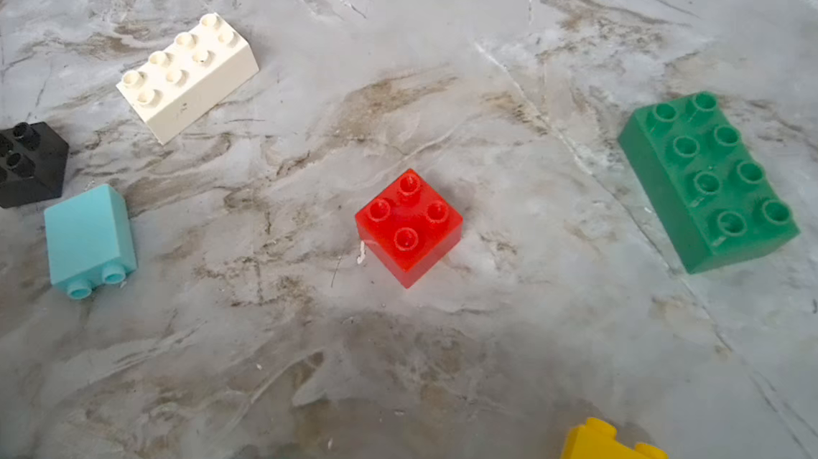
If the red brick near (x=407, y=227) were pushed toward the left edge of the photo, would it get horizontally farther from the long dark green brick near (x=705, y=181)?
A) yes
B) no
Answer: A) yes
When swapping the long dark green brick near (x=705, y=181) and the square light blue brick near (x=91, y=234), which object travels toward the right of the frame: the long dark green brick near (x=705, y=181) or the square light blue brick near (x=91, y=234)?
A) the long dark green brick
B) the square light blue brick
Answer: B) the square light blue brick
To drag the red brick near (x=407, y=227) away from the square light blue brick near (x=91, y=234), should I pull it rightward in the picture?
A) no
B) yes
Answer: B) yes
